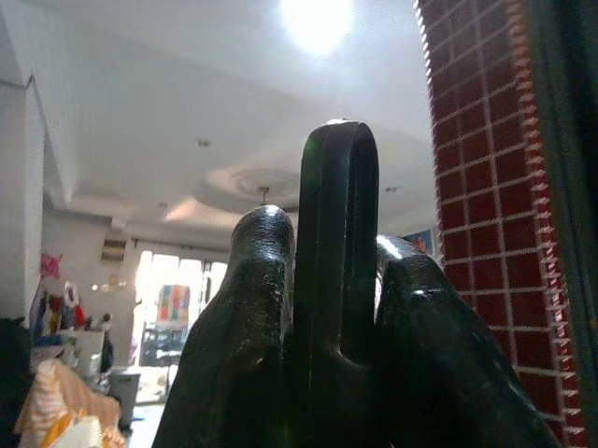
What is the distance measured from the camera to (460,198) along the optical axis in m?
0.621

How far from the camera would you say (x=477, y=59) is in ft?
2.030

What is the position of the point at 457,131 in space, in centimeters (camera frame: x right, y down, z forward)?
(26.4, -15.6, 64.0)

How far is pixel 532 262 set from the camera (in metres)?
0.517

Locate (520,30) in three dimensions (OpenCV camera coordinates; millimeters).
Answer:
(328, -288, 565)

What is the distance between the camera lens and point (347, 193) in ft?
0.237

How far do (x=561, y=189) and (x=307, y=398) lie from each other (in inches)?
23.28

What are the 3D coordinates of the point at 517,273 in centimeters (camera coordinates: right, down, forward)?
(30.3, 7.1, 53.0)

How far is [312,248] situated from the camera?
7.1cm

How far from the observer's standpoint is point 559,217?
51.6 centimetres

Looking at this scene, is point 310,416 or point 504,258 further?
point 504,258

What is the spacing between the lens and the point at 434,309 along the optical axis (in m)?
0.060

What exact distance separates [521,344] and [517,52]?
42.3cm

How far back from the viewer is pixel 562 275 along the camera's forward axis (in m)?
0.502

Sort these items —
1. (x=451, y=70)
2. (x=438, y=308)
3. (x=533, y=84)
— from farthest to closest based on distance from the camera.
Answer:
(x=451, y=70), (x=533, y=84), (x=438, y=308)

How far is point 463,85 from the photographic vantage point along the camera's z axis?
637 mm

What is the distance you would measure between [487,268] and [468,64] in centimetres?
33.9

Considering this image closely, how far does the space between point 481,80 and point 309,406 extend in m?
0.669

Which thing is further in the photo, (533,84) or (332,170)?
(533,84)

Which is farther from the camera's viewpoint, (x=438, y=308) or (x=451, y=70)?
(x=451, y=70)

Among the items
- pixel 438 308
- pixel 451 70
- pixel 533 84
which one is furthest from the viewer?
pixel 451 70

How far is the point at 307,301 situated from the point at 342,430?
22 mm

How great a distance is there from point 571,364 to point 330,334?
55.4 centimetres
